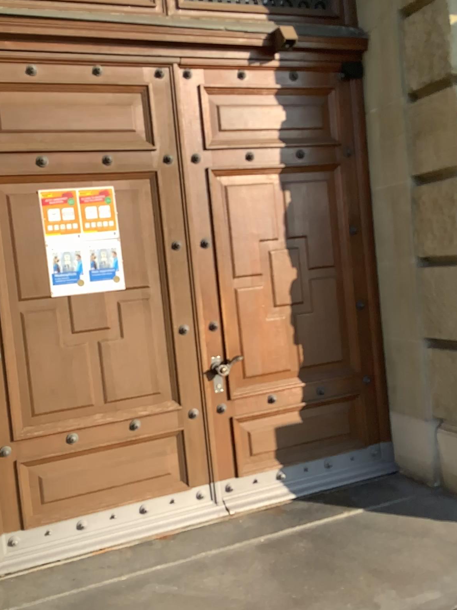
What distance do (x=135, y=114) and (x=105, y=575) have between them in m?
2.55

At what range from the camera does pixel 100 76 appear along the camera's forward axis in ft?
11.5

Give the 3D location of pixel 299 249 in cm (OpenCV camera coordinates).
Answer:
(47, -36, 407)

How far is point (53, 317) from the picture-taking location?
136 inches

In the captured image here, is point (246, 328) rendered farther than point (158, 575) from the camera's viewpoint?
Yes

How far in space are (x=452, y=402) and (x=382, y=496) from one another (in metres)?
0.74

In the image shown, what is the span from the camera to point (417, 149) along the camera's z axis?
3.78 meters

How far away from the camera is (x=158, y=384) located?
3728mm

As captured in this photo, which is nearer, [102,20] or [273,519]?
[102,20]

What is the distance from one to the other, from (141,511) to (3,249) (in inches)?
67.9

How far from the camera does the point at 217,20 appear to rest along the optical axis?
3720 mm

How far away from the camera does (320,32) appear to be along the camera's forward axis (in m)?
3.98

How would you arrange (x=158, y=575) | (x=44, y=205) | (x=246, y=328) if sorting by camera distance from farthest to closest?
(x=246, y=328) → (x=44, y=205) → (x=158, y=575)

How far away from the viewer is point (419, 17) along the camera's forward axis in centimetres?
365

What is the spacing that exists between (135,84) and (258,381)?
6.45 feet

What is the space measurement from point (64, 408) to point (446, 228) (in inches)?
96.0

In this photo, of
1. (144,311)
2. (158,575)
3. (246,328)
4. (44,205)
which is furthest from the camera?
(246,328)

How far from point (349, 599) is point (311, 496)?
48.3 inches

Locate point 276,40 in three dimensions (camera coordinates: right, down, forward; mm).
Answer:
(299, -1651, 3858)

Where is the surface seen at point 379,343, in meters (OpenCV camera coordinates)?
(1.04, 0.27, 4.32)

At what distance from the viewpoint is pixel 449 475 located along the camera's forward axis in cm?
393

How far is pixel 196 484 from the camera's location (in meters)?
3.87

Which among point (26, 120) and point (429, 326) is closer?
point (26, 120)
